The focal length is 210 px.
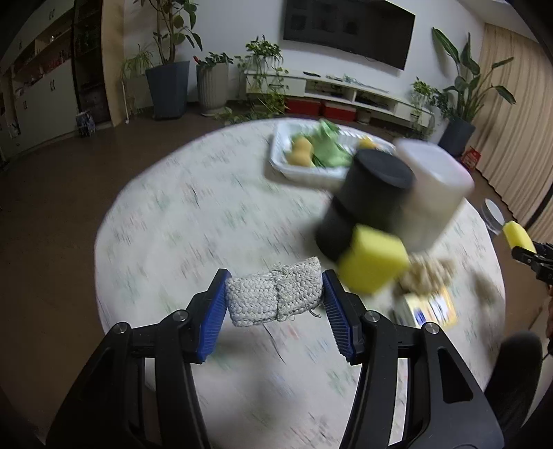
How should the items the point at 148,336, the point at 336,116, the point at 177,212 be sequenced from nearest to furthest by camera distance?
the point at 148,336 → the point at 177,212 → the point at 336,116

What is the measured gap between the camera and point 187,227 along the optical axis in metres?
0.243

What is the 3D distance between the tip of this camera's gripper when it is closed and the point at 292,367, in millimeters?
93

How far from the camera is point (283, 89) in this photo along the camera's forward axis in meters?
1.571

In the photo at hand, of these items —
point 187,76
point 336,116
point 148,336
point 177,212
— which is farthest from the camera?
point 336,116

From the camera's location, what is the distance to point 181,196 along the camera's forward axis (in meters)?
0.280

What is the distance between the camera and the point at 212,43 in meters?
1.352

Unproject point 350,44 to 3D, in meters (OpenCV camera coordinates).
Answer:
(0.746, -1.731, 1.456)

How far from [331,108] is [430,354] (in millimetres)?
2195

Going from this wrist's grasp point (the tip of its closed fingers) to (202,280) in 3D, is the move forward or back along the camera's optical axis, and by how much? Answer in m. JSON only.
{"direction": "forward", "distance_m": 0.068}

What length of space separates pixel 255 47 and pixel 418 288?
6.433 feet

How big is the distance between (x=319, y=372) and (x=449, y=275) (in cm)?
16.3

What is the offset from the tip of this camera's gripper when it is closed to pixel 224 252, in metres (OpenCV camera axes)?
(-0.054, 0.000, 0.094)

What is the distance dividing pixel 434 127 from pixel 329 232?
263.7 centimetres

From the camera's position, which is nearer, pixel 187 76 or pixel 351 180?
pixel 351 180

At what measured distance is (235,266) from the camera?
0.704 feet

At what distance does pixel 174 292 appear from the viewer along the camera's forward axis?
0.604 ft

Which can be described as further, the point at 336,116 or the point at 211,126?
the point at 336,116

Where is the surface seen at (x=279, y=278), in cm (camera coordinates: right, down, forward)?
(0.3, 2.8, 10.2)

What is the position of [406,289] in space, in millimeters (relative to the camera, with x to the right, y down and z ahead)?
(144, 75, 193)

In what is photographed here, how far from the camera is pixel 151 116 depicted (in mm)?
1736

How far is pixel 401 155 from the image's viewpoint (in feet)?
0.668

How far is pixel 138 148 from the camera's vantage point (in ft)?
4.216

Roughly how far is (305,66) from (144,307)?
2236 mm

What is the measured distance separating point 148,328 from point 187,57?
2.163m

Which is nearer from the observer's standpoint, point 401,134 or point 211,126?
point 211,126

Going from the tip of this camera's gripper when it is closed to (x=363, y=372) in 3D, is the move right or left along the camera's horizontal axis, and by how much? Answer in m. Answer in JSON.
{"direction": "right", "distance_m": 0.029}
